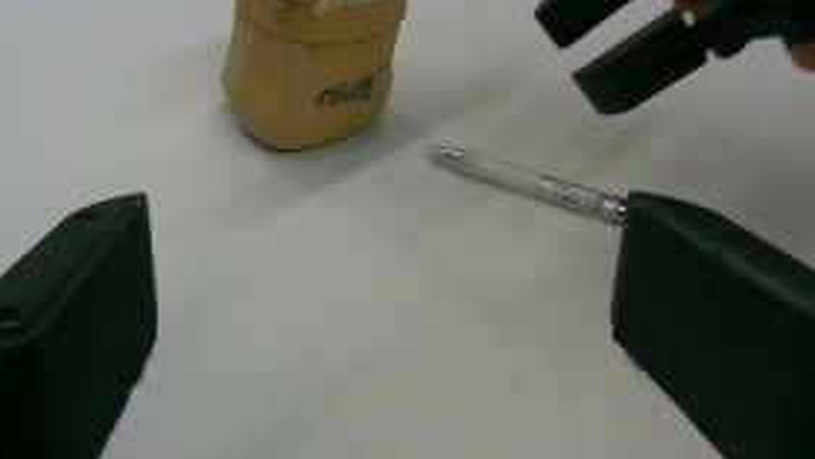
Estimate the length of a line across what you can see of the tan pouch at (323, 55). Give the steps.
True size ≈ 7.4 cm
Edges: (232, 40), (390, 67)
Size in pixels = √((390 - 232)² + (67 - 40)²) = 160 px
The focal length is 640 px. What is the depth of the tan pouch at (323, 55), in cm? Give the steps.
Depth = focal length × true size / size in pixels = 640 × 7.4 / 160 = 29.6 cm
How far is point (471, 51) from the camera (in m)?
0.402
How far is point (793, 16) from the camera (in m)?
0.196
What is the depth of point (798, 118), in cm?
38.9
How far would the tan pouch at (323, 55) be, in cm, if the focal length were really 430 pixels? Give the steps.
Depth = focal length × true size / size in pixels = 430 × 7.4 / 160 = 19.9 cm
